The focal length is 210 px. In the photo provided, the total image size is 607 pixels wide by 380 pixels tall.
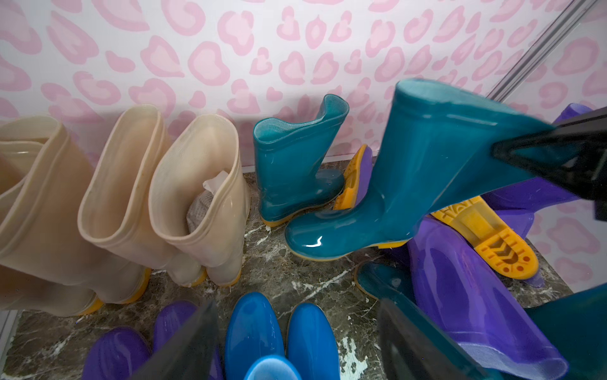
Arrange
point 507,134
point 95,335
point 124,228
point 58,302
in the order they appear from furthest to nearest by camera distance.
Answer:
point 95,335 > point 58,302 > point 507,134 > point 124,228

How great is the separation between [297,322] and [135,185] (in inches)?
12.19

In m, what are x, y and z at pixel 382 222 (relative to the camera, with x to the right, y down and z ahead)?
(0.124, 0.045, 0.306)

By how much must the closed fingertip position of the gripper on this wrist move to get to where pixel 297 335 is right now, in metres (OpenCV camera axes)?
(0.002, 0.174, 0.253)

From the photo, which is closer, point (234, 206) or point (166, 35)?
point (234, 206)

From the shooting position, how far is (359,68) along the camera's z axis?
18.51 inches

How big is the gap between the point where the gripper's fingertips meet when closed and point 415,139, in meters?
0.195

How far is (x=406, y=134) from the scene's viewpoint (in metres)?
0.217

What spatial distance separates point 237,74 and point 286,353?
0.477 metres

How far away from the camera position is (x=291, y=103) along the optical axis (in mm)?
492

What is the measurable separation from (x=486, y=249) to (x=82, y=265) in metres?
0.594

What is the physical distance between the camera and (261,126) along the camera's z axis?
0.890 ft

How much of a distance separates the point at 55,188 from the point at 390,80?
60.9 cm

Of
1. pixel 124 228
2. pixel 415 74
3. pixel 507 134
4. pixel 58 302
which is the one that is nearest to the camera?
pixel 124 228

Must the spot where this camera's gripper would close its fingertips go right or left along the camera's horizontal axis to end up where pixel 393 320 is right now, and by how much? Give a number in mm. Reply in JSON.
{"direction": "right", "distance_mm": 36}

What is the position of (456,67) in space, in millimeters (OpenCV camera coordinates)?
(404, -288, 536)

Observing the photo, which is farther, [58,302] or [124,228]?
[58,302]

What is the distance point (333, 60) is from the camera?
0.441 meters

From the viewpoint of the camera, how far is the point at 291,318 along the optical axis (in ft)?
1.225

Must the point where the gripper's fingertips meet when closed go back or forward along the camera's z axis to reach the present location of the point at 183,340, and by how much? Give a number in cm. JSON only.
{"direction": "back", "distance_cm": 2.5}

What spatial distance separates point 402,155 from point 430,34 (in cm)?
39.1

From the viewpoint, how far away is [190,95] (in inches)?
16.36

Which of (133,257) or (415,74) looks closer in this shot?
(133,257)

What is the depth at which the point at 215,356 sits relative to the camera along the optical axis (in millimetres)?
322

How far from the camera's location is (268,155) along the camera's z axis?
28.2cm

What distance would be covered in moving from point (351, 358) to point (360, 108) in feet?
1.702

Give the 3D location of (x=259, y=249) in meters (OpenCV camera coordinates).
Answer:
(-0.081, 0.122, 0.461)
